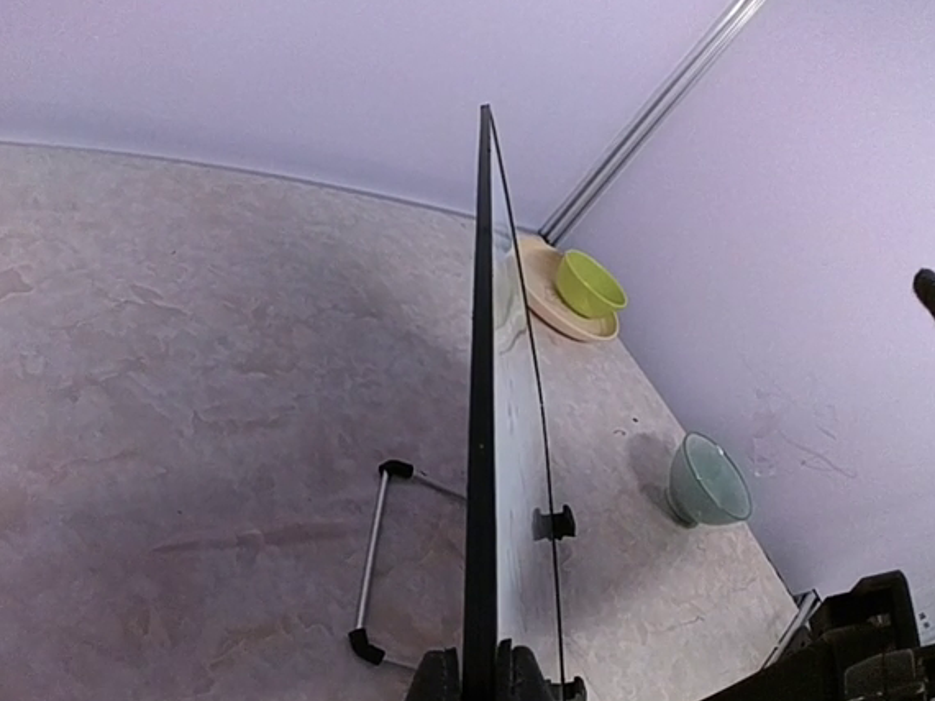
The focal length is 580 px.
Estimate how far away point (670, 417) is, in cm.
78.4
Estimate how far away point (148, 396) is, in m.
0.344
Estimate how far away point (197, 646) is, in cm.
26.4
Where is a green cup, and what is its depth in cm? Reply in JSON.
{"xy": [602, 301], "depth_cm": 76.2}
